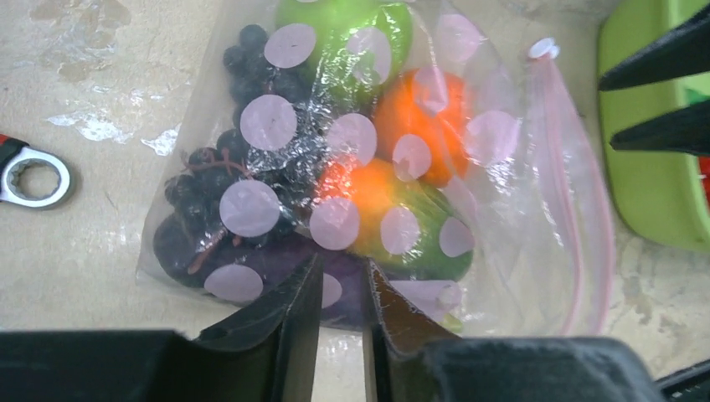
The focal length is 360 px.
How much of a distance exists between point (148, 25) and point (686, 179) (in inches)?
15.07

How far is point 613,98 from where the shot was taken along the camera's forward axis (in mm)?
322

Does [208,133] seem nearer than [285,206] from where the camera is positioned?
No

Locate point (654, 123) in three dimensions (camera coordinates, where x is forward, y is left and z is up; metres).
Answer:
(0.172, -0.142, 0.038)

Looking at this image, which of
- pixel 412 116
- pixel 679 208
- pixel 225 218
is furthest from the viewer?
pixel 679 208

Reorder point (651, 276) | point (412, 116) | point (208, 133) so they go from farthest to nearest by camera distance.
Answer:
point (651, 276) > point (208, 133) > point (412, 116)

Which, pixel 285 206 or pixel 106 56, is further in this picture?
pixel 106 56

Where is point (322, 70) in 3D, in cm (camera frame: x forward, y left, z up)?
(16.7, 1.7, 6.1)

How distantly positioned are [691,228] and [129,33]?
41.6 cm

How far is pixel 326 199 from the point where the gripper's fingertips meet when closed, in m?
0.036

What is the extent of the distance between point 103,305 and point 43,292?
2.9 cm

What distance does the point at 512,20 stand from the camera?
1.054 ft

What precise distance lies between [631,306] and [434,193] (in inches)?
10.65

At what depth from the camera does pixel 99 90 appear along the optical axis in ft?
0.696

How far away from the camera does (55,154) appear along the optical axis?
0.202 m

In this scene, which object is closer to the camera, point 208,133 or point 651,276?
point 208,133

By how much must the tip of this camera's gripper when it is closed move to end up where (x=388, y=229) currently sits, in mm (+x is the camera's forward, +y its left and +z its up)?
(41, -22, 10)

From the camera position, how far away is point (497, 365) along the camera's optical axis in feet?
0.102

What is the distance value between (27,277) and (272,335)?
0.203 m

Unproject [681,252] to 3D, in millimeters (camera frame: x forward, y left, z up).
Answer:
(362, -327, -51)

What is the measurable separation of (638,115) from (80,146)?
16.01 inches

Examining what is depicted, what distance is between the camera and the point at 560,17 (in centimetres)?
34.1

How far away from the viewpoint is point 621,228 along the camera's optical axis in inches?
13.33

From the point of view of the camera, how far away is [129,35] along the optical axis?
0.723 ft

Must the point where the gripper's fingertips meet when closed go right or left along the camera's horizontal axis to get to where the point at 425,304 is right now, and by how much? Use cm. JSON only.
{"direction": "right", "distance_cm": 4.6}

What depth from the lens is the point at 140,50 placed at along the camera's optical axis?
0.221 meters

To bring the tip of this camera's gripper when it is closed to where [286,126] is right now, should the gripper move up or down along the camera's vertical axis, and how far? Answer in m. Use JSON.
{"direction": "up", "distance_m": 0.059}
